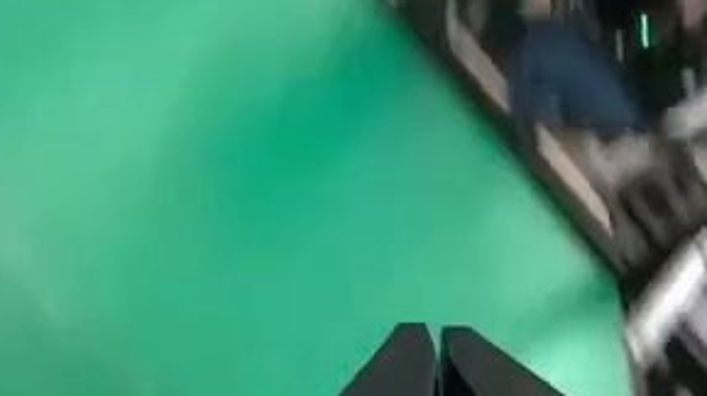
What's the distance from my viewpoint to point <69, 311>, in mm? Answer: 267 mm.
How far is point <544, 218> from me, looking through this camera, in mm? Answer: 759 mm.
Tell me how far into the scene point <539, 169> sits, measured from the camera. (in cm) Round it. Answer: 82 cm.
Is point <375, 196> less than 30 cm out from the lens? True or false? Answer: False.
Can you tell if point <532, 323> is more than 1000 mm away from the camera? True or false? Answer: False.
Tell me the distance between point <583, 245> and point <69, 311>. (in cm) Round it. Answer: 63 cm.
